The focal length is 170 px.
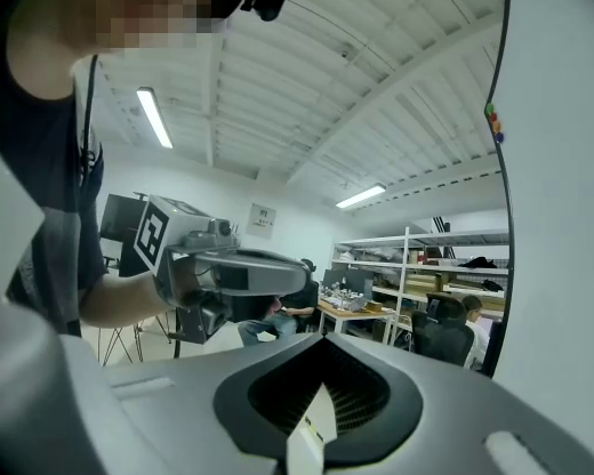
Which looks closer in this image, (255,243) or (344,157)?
(344,157)

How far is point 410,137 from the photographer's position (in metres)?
1.560

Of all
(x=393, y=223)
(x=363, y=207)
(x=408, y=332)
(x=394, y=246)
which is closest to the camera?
(x=408, y=332)

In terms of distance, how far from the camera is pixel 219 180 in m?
2.959

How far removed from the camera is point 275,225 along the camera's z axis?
3.110m

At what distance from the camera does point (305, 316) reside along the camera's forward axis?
5.682 feet

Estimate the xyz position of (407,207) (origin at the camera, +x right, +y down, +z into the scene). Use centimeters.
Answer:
(198.5, -58.4, 274.3)

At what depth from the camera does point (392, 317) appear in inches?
74.15

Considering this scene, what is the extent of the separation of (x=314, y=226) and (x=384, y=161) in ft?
5.853

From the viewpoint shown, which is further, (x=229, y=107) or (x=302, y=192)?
(x=302, y=192)

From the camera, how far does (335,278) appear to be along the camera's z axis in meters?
2.869

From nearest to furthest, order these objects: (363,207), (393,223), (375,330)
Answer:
(375,330), (393,223), (363,207)

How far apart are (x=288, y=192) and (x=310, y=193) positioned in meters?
0.470

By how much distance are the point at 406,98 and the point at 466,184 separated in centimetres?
168.1

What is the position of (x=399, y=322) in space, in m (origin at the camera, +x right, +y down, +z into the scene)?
(1.297, 1.104, 1.830)

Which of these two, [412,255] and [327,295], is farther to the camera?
[327,295]

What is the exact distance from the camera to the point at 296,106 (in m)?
1.650

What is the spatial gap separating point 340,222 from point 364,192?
1451mm

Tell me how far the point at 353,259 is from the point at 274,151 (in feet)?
8.179

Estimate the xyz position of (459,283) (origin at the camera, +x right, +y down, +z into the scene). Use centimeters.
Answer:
(176.1, 49.2, 134.9)

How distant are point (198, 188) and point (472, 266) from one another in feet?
13.083

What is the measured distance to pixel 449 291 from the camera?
136.4cm

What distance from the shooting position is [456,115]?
103.2cm
